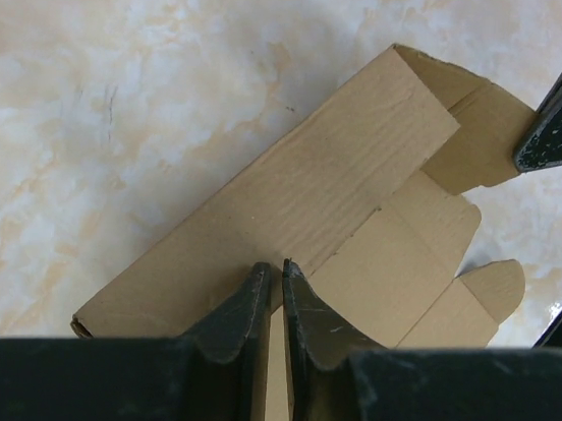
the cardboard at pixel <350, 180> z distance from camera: 16.6 cm.
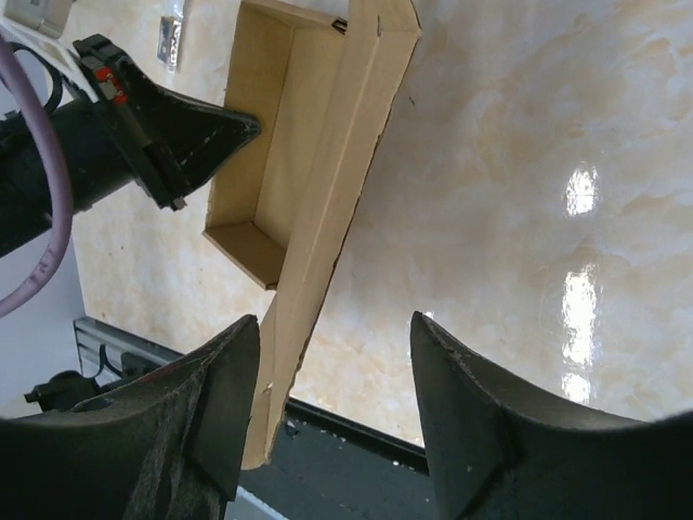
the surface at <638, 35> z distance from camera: 19.3 cm.
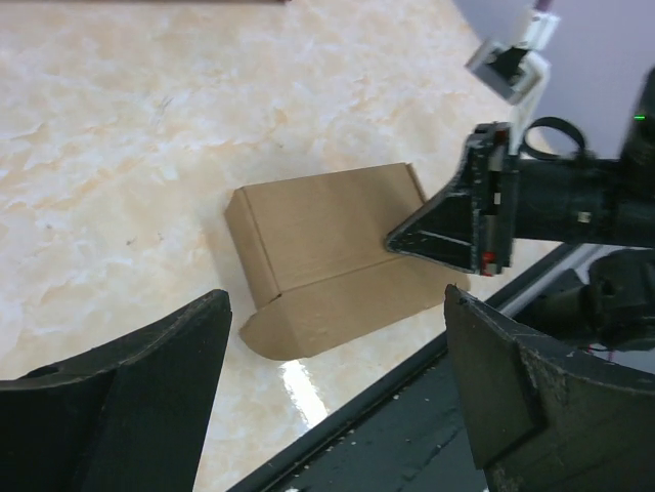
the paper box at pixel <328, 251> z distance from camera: 32.5 cm.
